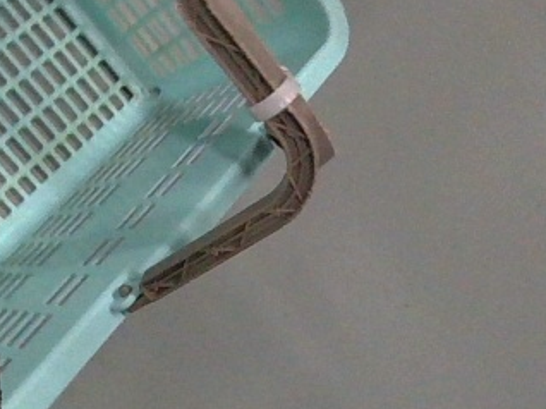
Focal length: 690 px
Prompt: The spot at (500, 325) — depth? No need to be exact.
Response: That's 701 mm.

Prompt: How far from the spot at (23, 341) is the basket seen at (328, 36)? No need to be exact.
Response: Around 263 mm, point to point.

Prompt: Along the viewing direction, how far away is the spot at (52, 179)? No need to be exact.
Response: 493 mm.

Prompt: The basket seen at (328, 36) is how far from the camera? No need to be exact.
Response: It's 444 mm away.

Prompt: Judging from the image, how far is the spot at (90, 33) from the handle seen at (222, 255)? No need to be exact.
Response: Approximately 298 mm.

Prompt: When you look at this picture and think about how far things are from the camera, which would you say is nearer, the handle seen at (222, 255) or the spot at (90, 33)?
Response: The handle seen at (222, 255) is nearer the lens.

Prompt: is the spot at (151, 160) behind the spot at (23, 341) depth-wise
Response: Yes

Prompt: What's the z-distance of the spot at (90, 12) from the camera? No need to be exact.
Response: I'd estimate 516 mm.

